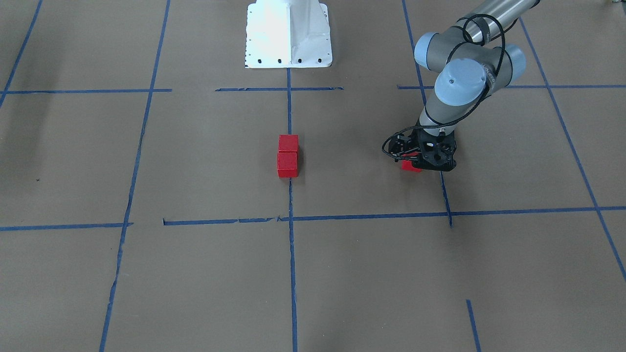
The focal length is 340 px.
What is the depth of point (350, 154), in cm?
91.8
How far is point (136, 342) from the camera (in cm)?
71.1
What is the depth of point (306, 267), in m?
0.79
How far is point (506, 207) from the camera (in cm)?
87.7
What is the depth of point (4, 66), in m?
0.97
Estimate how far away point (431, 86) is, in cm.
102.1
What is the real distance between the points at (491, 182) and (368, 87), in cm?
43.2
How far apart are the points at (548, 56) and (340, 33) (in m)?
0.68
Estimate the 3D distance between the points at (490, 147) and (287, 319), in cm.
70.8
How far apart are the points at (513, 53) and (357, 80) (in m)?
0.47
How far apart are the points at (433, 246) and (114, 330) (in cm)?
74.4
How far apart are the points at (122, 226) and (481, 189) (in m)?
0.91
